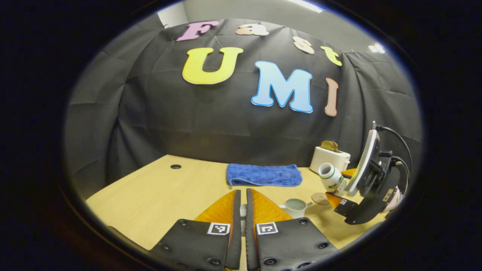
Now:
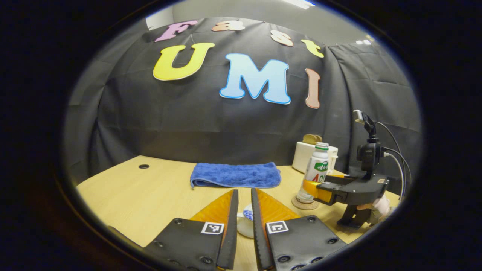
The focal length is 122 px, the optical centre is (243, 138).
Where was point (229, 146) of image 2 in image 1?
[258, 148]
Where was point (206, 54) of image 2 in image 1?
[236, 60]
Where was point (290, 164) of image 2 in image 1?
[308, 166]
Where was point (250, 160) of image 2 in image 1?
[274, 162]
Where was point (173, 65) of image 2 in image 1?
[203, 69]
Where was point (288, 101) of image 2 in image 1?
[311, 110]
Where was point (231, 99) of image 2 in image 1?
[262, 106]
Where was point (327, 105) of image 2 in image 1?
[343, 113]
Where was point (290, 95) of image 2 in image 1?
[313, 104]
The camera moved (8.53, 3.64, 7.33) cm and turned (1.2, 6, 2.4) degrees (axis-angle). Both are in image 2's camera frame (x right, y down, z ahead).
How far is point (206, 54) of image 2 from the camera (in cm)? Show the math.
Match in image 1: (236, 60)
Lens distortion: too large to triangulate
Depth by eye ≈ 52.4 cm
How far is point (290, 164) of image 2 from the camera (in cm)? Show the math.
Match in image 1: (308, 166)
Lens distortion: too large to triangulate
Depth by eye ≈ 72.5 cm
